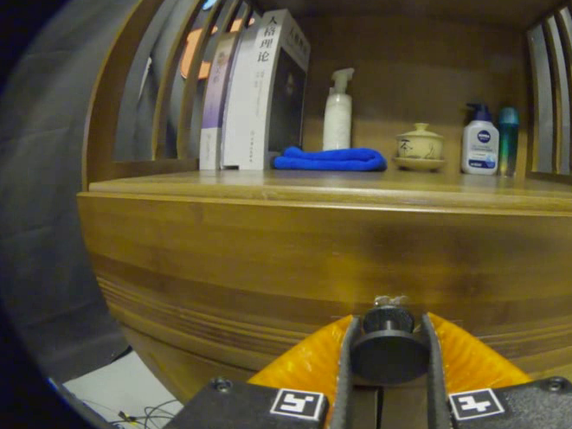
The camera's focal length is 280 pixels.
Estimate how far the drawer at (223, 274) lies from the white pump bottle at (337, 112) in the physical scene. Roughly is fine.
Around 36 cm

Give me the direct distance from the saucer at (421, 165) to the slim teal bottle at (509, 138). Roughly is fine.
Around 18 cm

What distance separates the slim teal bottle at (509, 138) from the camera? Roughly is fine.
Around 35 cm

Depth ordering question: the saucer at (421, 165) in front of the drawer at (223, 274) relative to the camera?
No

How far is the point at (337, 343) away from the point at (181, 211)? Roughly is fine.
Around 12 cm

Depth check: is the folded blue cloth at (329, 159) in front of the white pump bottle at (337, 112) from the camera's point of view?
Yes

What's the 3D distance the folded blue cloth at (329, 159) to the point at (346, 54)? Roughly is fine.
Around 28 cm

